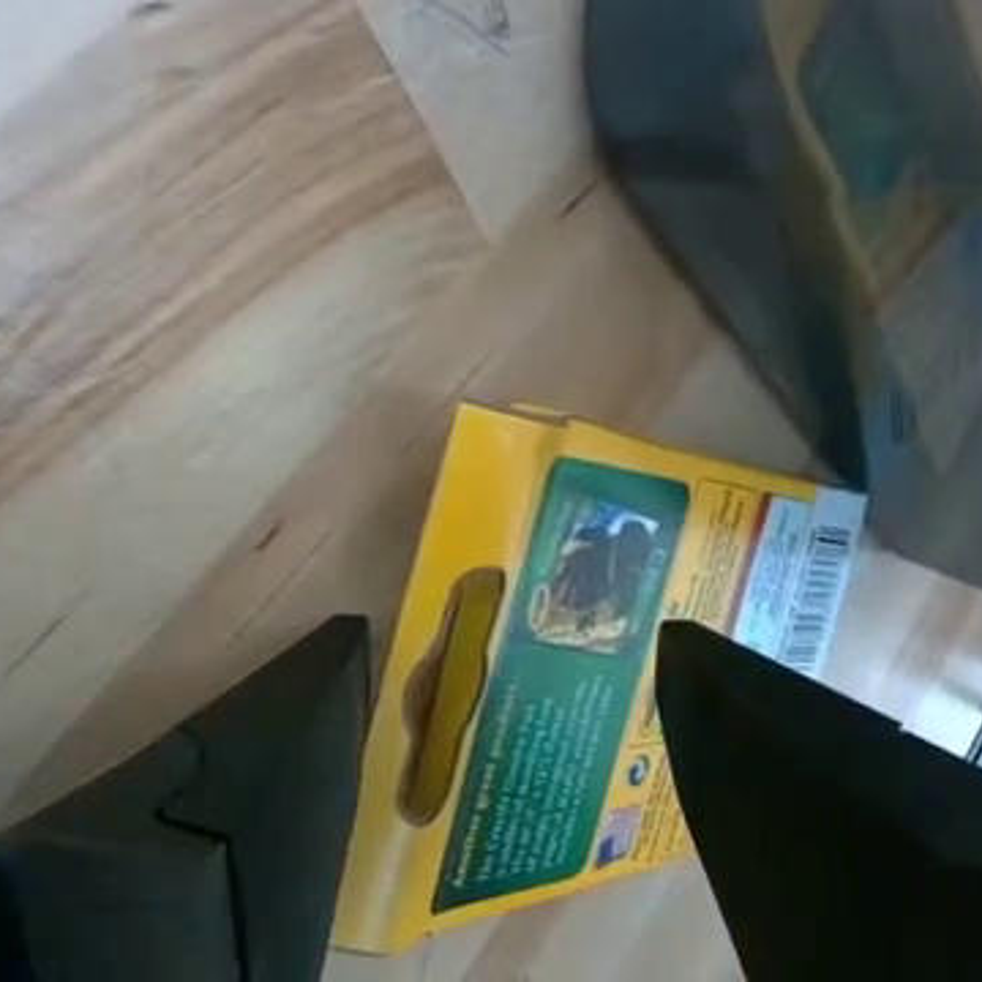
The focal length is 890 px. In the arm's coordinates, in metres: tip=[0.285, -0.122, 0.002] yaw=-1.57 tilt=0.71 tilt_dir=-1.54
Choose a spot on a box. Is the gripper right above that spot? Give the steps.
Box: at (601, 533)
Where the gripper would land: (502, 647)
Error right in the image: about 0.015 m
Error up in the image: about 0.012 m
Image right, in the arm's axes = (cos(yaw), sin(yaw)) = (cos(-1.57), sin(-1.57)) = (0.001, -1.000)
Image up, in the arm's axes = (-sin(yaw), cos(yaw)) = (1.000, 0.001)
Move = error right * image right + error up * image up = 0.015 * (0.001, -1.000) + 0.012 * (1.000, 0.001) = (0.012, -0.015) m
Target = tip + move = (0.285, -0.122) + (0.012, -0.015) = (0.297, -0.137) m
Length of the move = sqrt(0.012^2 + (-0.015)^2) = 0.019 m
Lined up (within 0.02 m)? 0.019 < 0.02, so yes
